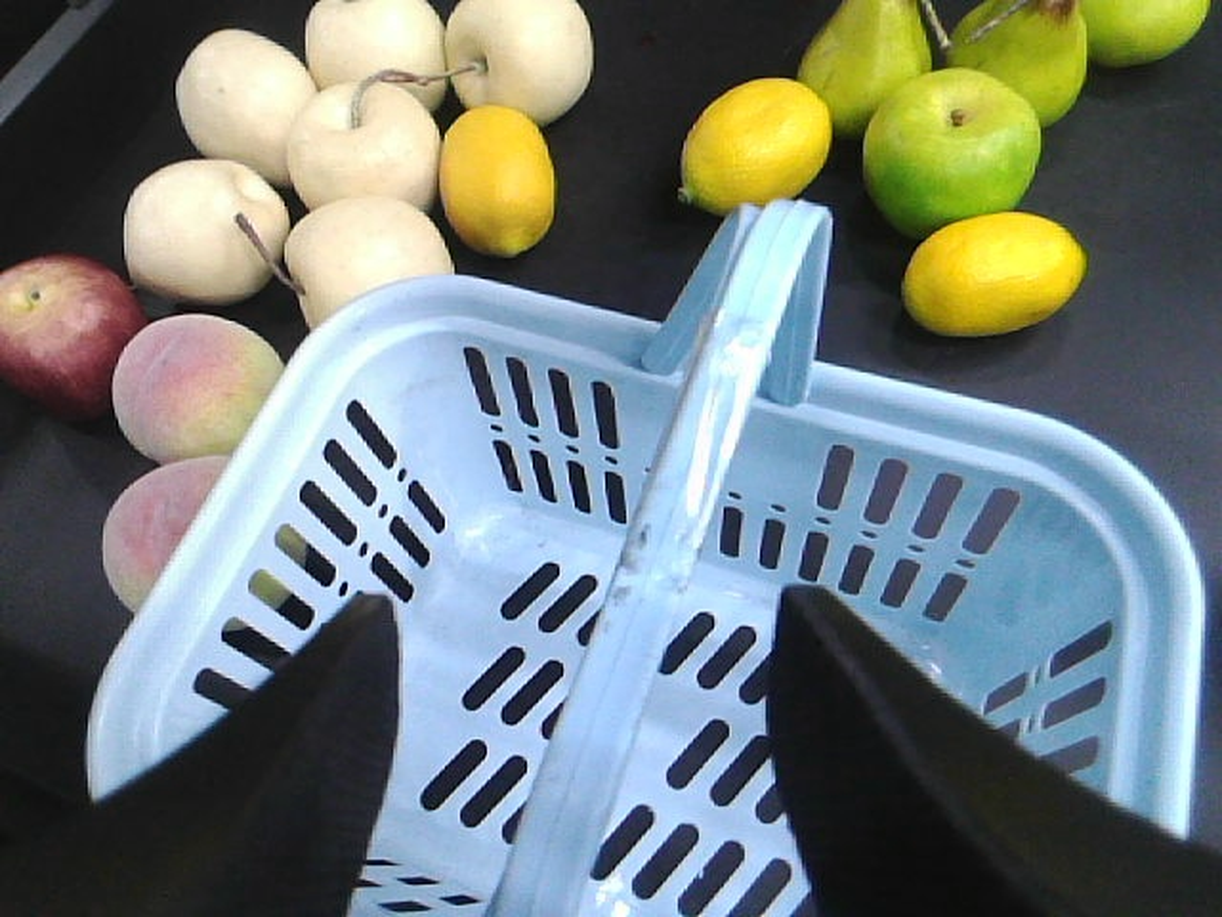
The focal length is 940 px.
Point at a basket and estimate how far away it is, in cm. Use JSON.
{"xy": [451, 453], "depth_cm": 39.7}
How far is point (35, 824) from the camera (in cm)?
37.0
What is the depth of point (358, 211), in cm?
46.0
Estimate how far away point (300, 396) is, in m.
0.317
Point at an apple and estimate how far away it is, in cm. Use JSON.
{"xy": [69, 314], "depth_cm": 45.6}
